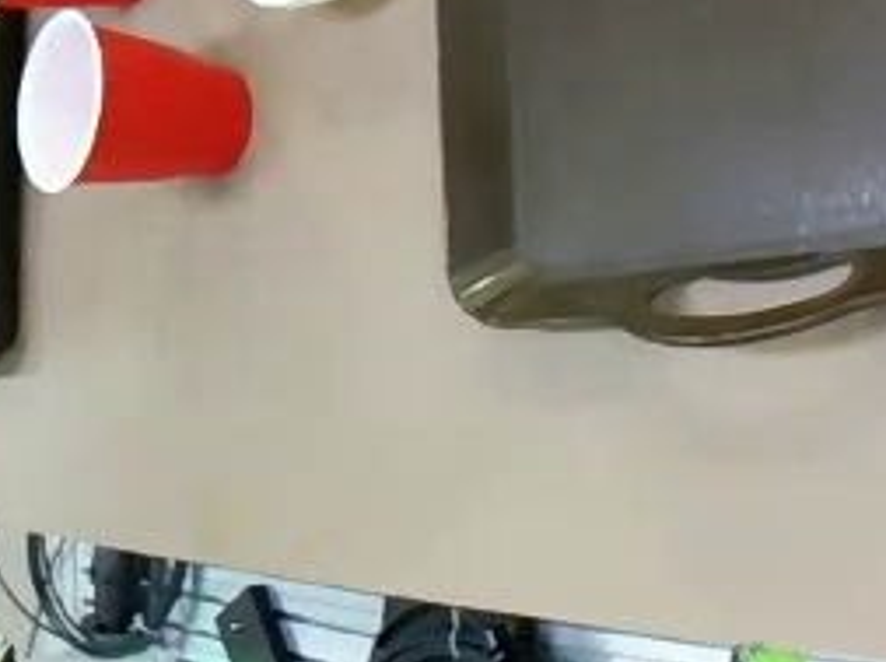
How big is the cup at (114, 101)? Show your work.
True span ≈ 13.2 cm
Endpoints: (19, 101), (250, 101)
Span in the image = 250 − 19 = 231 px
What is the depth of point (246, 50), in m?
0.72
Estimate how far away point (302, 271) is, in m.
0.67
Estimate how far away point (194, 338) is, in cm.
75.6
